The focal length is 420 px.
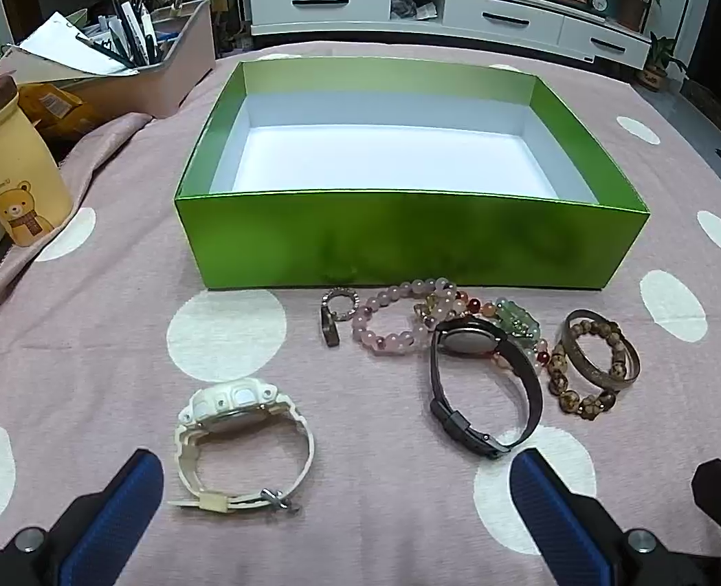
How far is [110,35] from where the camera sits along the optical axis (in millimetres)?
352

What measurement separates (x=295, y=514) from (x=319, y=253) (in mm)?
137

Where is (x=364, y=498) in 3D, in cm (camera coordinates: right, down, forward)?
(0.3, 9.5, 18.1)

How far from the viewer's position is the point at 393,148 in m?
0.358

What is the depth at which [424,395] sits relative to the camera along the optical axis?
21.6 cm

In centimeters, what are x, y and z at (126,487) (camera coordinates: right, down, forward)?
(-5.5, 4.5, 8.0)

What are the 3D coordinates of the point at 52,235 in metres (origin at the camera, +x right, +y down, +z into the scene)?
(-0.253, -0.054, 0.281)

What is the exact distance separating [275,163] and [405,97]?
0.135m

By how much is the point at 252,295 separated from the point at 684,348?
0.307 meters

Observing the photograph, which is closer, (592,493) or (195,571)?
(195,571)

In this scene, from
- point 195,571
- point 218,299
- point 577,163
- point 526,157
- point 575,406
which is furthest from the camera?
point 526,157

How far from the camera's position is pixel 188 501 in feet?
0.552

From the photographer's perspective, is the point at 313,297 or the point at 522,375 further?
the point at 313,297

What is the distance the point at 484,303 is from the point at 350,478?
0.134 m

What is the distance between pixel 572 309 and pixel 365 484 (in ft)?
0.580

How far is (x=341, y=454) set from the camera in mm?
193

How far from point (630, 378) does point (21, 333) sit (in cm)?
40.7

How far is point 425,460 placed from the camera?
0.635 feet

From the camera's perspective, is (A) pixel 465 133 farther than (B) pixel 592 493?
Yes

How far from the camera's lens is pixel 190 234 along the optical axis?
215 mm

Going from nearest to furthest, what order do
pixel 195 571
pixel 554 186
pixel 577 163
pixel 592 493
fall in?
pixel 195 571 < pixel 592 493 < pixel 577 163 < pixel 554 186

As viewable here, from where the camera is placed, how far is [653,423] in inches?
8.11

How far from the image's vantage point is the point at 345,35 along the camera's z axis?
1.646 meters
